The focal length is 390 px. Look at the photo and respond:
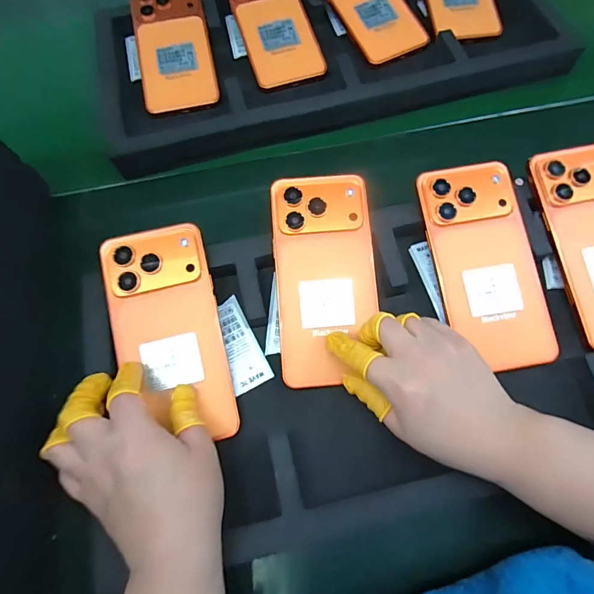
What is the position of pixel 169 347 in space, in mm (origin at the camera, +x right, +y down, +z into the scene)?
(-94, 37, 293)

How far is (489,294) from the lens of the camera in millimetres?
293

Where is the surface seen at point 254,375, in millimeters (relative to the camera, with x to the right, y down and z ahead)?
(-32, 60, 303)

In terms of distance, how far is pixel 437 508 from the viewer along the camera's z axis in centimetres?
26.2

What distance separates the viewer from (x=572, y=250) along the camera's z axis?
295 mm

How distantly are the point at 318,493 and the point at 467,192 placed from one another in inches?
9.90

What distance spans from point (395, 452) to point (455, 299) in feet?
0.395

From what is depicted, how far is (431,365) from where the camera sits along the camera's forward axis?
0.756ft

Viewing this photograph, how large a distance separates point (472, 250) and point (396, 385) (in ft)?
0.442

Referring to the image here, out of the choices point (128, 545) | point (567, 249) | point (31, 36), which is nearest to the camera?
point (128, 545)

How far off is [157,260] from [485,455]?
257 millimetres

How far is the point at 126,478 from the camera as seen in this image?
0.221 m

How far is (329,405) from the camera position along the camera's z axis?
28.7 cm

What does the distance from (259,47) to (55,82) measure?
0.704 meters

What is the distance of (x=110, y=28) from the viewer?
0.431m

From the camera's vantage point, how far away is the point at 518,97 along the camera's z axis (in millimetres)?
411

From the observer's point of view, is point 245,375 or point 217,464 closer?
point 217,464

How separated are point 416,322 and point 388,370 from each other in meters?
0.042

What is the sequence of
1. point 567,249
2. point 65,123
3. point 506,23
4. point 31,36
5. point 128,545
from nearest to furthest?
point 128,545
point 567,249
point 506,23
point 31,36
point 65,123

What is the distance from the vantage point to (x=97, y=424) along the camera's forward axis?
0.240 meters

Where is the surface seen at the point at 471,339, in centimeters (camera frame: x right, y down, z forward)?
(13.2, 3.2, 29.1)

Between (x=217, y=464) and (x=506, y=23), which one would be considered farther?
(x=506, y=23)

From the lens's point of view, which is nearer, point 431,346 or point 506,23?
point 431,346
